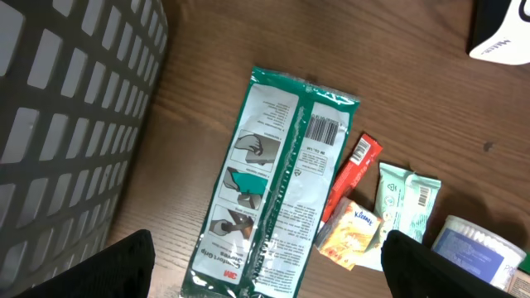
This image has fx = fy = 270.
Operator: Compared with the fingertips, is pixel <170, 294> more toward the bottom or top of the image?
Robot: Pixel <170, 294> is nearer the bottom of the image than the fingertips.
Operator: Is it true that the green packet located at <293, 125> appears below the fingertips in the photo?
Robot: No.
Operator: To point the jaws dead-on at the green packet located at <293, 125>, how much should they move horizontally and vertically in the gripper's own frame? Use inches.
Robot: In the tool frame, pointing the fingers straight at the green packet located at <293, 125> calls for a shift of 1.3 inches right and 1.8 inches down.
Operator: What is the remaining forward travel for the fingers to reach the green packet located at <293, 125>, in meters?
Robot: The green packet located at <293, 125> is 0.235 meters ahead.
